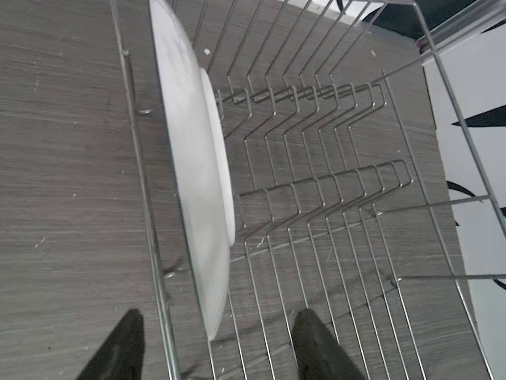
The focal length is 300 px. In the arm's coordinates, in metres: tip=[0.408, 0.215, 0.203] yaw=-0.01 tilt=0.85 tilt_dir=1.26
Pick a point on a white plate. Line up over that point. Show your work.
White plate: pixel (212, 267)
Going straight down, the gripper lands at: (190, 308)
Error right in the image ~ 0.005 m
Error up in the image ~ 0.016 m
Image right, in the arm's axes = (cos(yaw), sin(yaw)) = (cos(-0.01), sin(-0.01)) = (1.000, -0.010)
Image up, in the arm's axes = (-sin(yaw), cos(yaw)) = (0.010, 1.000)
Move = error right * image right + error up * image up = 0.005 * (1.000, -0.010) + 0.016 * (0.010, 1.000) = (0.005, 0.016) m
Target = tip + move = (0.408, 0.215) + (0.005, 0.016) = (0.413, 0.231) m
Distance to move = sqrt(0.005**2 + 0.016**2) = 0.017 m
Already lined up (within 0.02 m)? 0.017 < 0.02, so yes
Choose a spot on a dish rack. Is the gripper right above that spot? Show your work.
Dish rack: pixel (346, 246)
Going straight down, the gripper lands at: (190, 308)
Error right in the image ~ 0.227 m
Error up in the image ~ 0.033 m
Image right, in the arm's axes = (cos(yaw), sin(yaw)) = (cos(-0.01), sin(-0.01)) = (1.000, -0.010)
Image up, in the arm's axes = (-sin(yaw), cos(yaw)) = (0.010, 1.000)
Move = error right * image right + error up * image up = 0.227 * (1.000, -0.010) + 0.033 * (0.010, 1.000) = (0.227, 0.031) m
Target = tip + move = (0.408, 0.215) + (0.227, 0.031) = (0.635, 0.246) m
Distance to move = sqrt(0.227**2 + 0.031**2) = 0.229 m
Lined up (within 0.02 m)? 0.229 >= 0.02, so no
